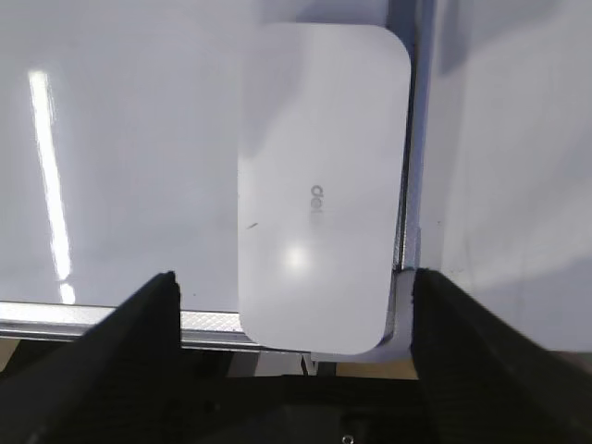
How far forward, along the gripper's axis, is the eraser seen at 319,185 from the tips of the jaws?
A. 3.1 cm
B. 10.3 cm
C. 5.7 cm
C
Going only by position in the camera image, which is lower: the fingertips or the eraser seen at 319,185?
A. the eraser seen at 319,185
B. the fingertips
B
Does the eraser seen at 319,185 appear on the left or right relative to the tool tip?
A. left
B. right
B
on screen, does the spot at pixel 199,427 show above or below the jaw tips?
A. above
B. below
B
